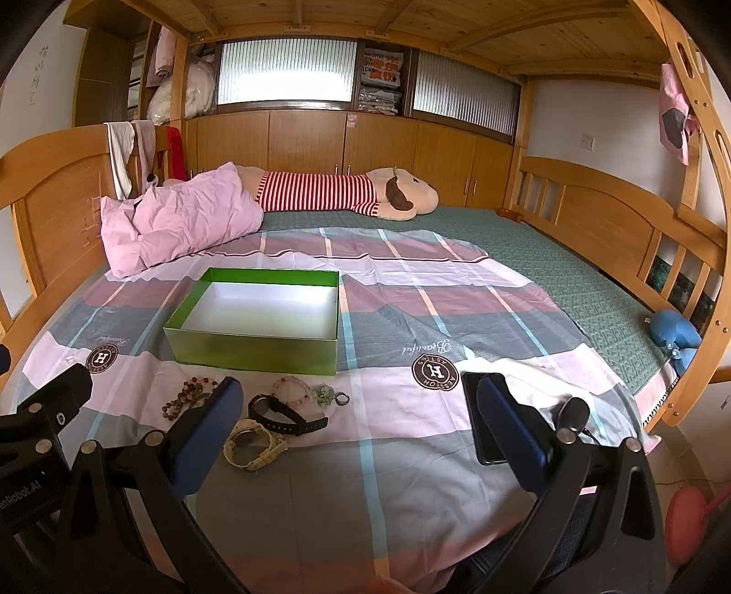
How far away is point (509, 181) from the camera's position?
1.52m

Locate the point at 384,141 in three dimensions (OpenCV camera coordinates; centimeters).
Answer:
(12.3, -81.1, 130.6)

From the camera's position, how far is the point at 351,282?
62.6 cm

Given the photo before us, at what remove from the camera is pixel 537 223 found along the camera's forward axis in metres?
1.37

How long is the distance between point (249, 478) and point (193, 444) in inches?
10.44

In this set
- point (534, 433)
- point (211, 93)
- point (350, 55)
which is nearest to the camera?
point (534, 433)

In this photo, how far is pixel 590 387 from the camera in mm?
385

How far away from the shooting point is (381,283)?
2.218ft

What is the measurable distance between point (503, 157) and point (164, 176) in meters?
1.90

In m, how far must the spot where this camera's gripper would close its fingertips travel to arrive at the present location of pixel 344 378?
0.30

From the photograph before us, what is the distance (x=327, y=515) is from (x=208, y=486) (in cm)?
14.2

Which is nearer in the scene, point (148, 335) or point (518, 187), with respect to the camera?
point (148, 335)

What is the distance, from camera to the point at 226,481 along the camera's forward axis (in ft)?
0.81

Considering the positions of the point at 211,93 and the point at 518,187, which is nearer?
the point at 211,93

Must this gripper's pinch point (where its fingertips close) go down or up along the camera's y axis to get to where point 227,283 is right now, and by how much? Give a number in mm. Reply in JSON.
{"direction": "up", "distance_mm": 65}

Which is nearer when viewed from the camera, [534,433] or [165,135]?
[534,433]

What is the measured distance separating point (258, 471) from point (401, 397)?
0.23 meters

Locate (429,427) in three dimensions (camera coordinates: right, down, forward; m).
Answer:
(0.093, 0.177, 0.345)

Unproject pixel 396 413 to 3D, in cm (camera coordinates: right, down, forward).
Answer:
(5.0, 16.1, 36.5)

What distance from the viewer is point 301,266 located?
0.71 meters

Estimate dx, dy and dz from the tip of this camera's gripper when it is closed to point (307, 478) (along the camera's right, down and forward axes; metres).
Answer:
(-0.062, 0.171, 0.142)

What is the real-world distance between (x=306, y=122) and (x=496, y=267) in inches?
43.32

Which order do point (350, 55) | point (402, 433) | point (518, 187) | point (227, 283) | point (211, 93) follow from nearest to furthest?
point (402, 433) → point (227, 283) → point (211, 93) → point (350, 55) → point (518, 187)

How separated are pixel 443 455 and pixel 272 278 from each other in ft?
1.44

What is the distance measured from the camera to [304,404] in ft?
1.20

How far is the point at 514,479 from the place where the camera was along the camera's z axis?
26.4cm

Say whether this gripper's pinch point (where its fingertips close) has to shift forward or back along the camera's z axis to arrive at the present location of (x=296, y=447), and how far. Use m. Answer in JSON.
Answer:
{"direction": "forward", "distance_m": 0.177}
